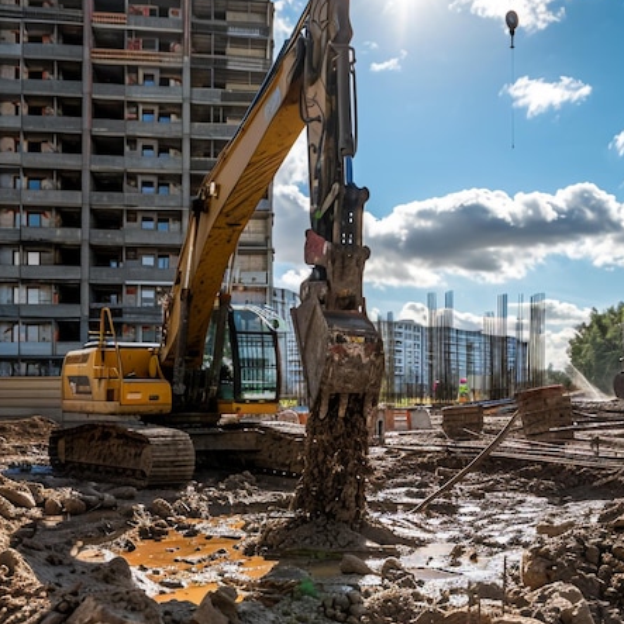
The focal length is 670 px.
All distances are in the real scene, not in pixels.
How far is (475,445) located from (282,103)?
6.48 metres

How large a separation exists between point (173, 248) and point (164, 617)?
37021mm

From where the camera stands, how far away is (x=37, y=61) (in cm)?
4083

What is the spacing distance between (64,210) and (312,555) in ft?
125

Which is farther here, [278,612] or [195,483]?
[195,483]

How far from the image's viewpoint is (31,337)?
3816 cm

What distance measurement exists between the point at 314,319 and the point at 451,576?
2411 millimetres

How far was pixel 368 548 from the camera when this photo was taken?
572 cm

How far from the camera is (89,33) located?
133ft

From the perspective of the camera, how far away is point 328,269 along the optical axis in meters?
5.99

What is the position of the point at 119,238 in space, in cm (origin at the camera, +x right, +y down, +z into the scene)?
(-1079, -405, 3876)

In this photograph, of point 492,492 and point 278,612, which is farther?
point 492,492

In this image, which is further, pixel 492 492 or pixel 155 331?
pixel 155 331

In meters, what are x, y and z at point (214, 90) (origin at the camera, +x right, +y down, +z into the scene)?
(-5.58, -12.76, 40.27)

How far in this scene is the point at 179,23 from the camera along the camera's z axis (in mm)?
40923

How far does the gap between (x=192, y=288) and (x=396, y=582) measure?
654 cm

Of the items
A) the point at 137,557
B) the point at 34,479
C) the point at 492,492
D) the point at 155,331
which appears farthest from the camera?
the point at 155,331

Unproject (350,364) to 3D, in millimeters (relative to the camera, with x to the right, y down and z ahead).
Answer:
(323, 442, 5630)

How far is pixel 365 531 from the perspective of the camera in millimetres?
6105

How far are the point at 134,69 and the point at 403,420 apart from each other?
30.9m

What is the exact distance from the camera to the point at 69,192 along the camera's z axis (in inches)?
1542

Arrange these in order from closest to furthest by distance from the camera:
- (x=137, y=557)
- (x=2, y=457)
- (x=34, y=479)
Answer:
(x=137, y=557) < (x=34, y=479) < (x=2, y=457)

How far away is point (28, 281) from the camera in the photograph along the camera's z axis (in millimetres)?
38689
